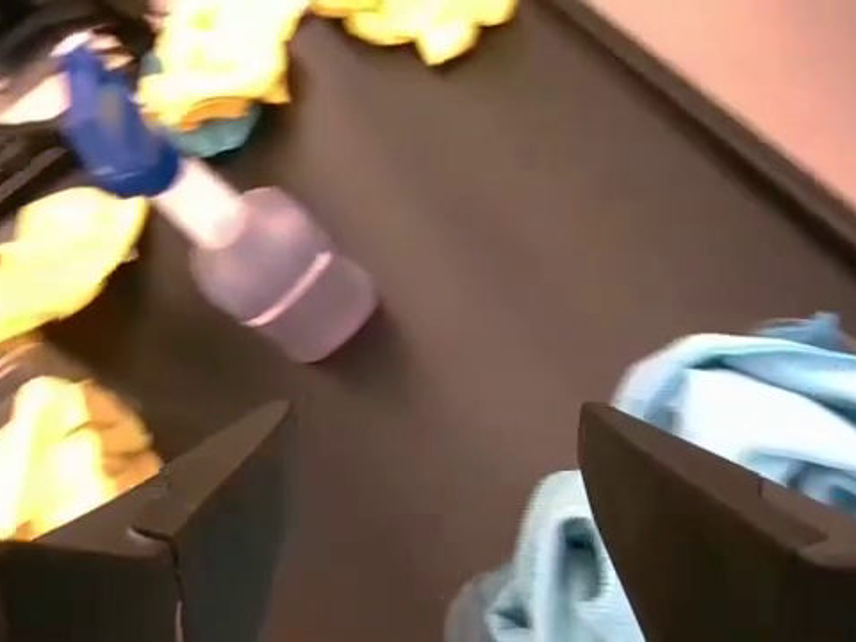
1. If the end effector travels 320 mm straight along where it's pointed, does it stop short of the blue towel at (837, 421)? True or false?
False
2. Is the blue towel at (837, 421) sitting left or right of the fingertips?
Right!
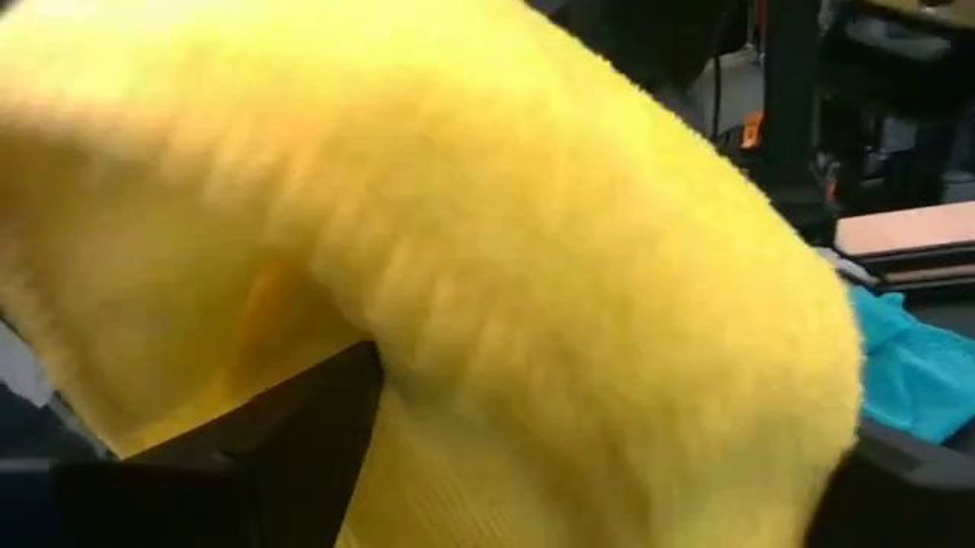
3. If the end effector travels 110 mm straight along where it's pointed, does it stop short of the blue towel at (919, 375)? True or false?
True
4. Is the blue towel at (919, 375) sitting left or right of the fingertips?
Right!
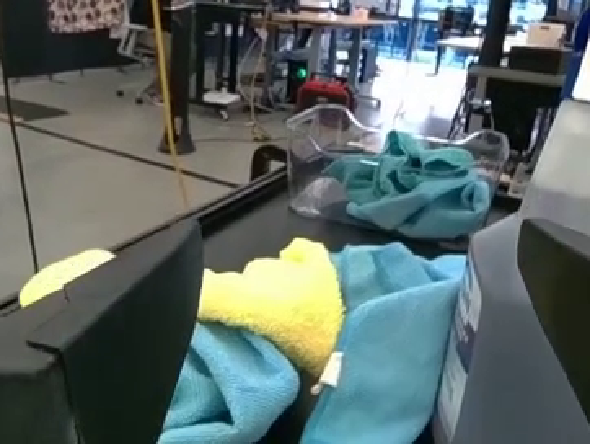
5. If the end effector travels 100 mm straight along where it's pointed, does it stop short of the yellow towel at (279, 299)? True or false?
True
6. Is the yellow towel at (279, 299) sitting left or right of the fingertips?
Left!
